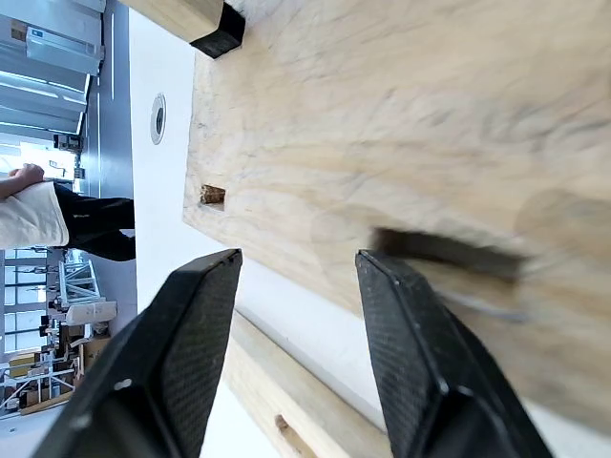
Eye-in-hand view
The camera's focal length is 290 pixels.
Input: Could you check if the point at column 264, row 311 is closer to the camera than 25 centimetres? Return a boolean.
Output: true
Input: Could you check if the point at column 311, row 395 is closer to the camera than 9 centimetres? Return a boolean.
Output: false
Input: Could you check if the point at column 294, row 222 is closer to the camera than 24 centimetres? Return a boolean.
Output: true
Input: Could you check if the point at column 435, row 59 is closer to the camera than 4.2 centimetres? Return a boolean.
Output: false
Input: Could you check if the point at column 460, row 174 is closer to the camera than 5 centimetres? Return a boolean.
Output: false
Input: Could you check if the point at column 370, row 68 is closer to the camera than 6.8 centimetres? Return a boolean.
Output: false
